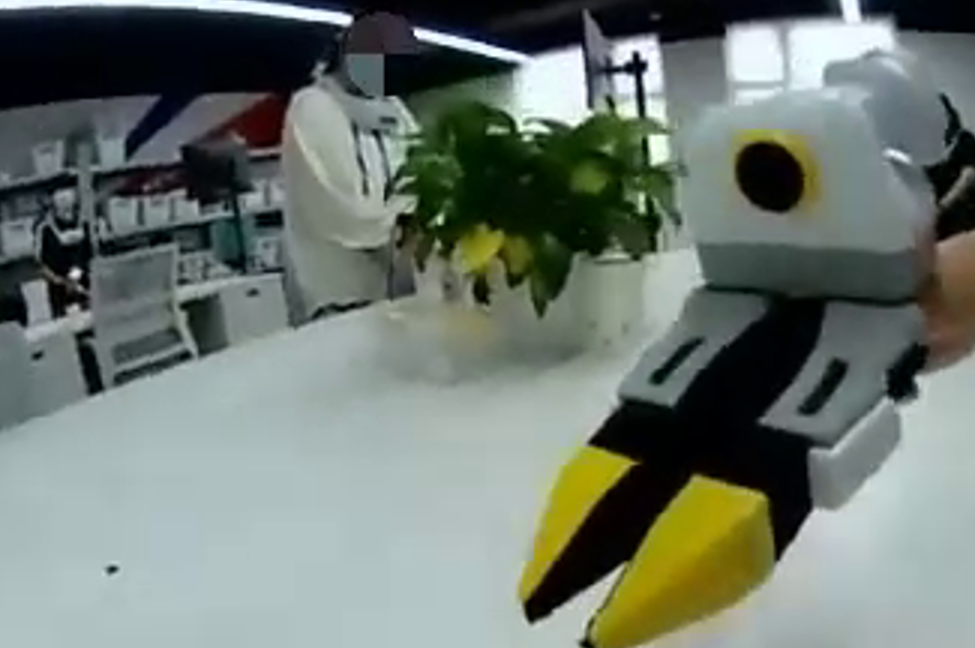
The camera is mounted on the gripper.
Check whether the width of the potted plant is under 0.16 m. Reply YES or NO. NO
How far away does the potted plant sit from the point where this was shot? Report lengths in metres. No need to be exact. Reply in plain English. The range from the camera to the potted plant is 0.69 m.
